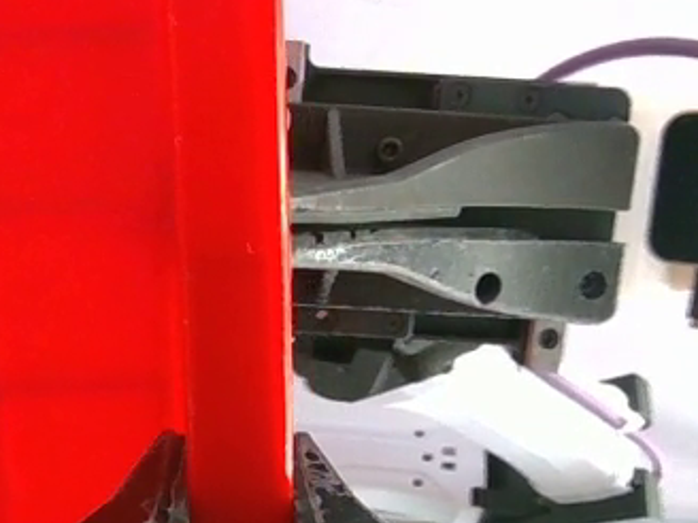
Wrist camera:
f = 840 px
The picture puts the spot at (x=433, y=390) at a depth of 0.411 m.
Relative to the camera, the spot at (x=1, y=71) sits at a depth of 0.160 m.
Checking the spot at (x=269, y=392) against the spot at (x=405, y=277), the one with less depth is the spot at (x=269, y=392).
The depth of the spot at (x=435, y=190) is 0.187 m.
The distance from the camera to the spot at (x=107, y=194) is 0.165 m.
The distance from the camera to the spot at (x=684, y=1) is 0.755 m.
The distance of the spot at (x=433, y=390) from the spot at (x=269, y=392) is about 0.315 m.
